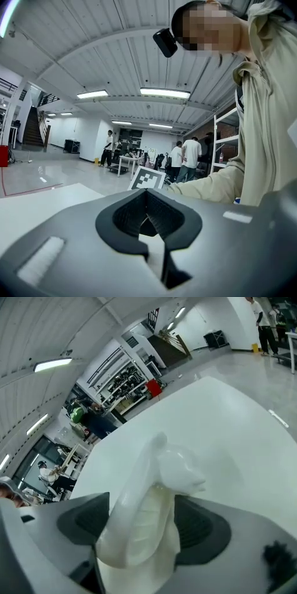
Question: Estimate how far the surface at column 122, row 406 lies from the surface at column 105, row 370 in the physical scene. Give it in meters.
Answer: 1.44 m

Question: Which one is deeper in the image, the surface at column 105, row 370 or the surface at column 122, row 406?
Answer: the surface at column 122, row 406

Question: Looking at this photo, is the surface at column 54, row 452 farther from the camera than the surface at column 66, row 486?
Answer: yes

